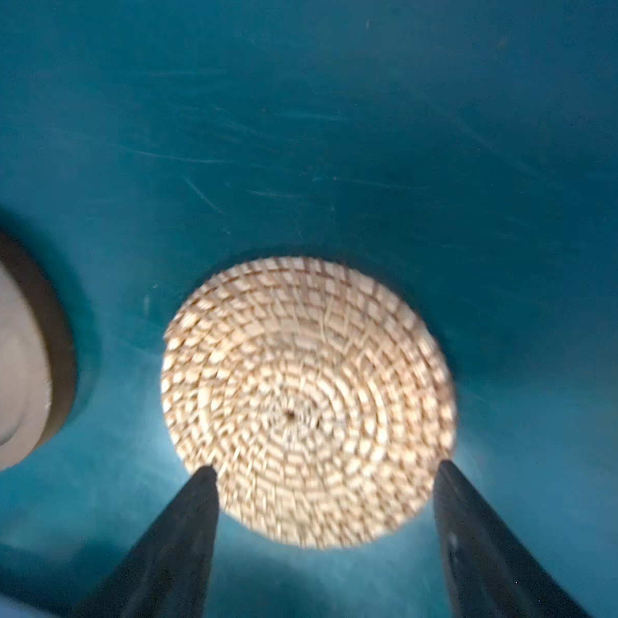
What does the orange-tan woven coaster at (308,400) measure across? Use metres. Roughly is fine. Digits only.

0.11

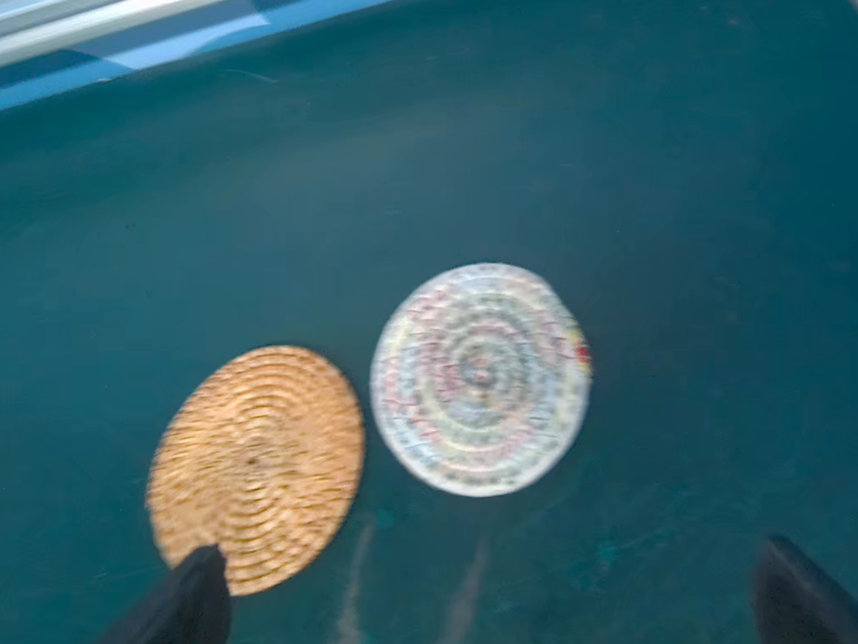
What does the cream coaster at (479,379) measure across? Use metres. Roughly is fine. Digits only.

0.11

